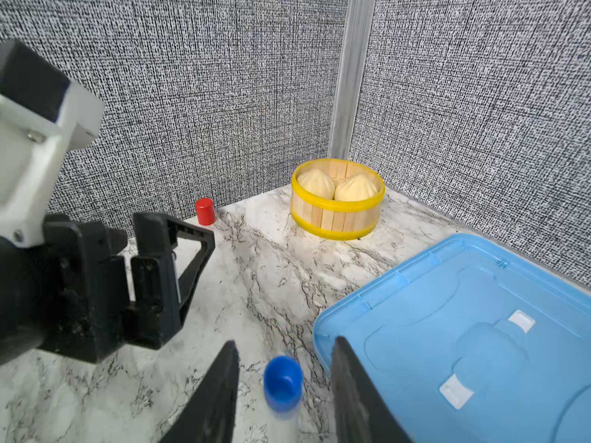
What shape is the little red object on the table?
A short cylinder
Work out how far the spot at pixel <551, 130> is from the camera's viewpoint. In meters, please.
0.386 m
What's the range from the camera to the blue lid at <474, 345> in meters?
0.286 m
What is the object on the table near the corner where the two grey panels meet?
A steamer basket with buns
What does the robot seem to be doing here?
Reaching for the blue-topped object
